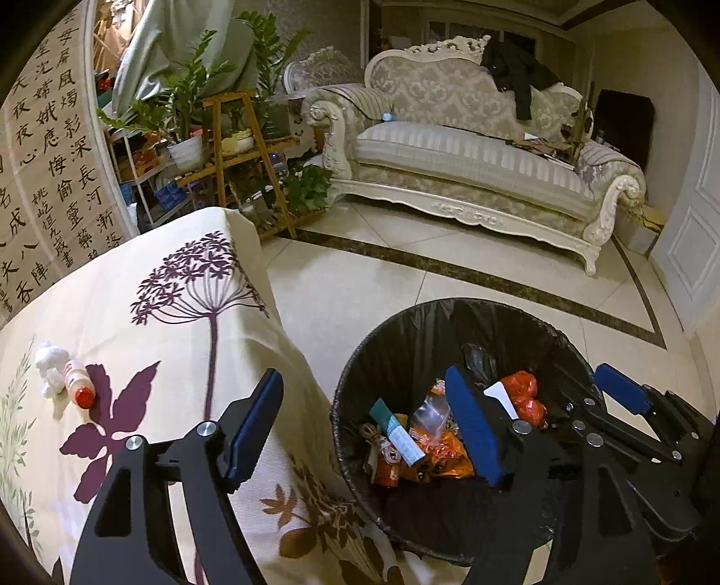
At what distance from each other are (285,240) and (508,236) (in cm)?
120.5

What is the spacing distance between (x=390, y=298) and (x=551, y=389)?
2.673ft

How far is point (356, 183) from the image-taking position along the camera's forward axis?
1.399 m

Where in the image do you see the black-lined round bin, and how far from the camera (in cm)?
(405,333), 28.4 cm

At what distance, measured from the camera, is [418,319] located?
11.40 inches

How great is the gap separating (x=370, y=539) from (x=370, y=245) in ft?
3.988

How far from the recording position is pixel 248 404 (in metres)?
0.088

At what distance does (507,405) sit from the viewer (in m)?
0.252

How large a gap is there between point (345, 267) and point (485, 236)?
788 millimetres

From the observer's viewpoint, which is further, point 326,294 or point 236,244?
point 326,294

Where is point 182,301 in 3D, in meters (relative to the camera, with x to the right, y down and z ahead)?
(-0.144, -0.001, 0.186)

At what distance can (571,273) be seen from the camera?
1.180 m

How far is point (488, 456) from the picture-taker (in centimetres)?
6.8

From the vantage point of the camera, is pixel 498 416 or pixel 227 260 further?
pixel 227 260

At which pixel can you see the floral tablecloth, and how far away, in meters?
(179, 341), 0.160 meters

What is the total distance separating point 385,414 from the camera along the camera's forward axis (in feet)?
0.879

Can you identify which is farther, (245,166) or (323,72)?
(323,72)

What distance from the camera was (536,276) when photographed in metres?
1.154

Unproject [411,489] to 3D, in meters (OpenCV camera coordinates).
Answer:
(0.049, 0.189, 0.230)
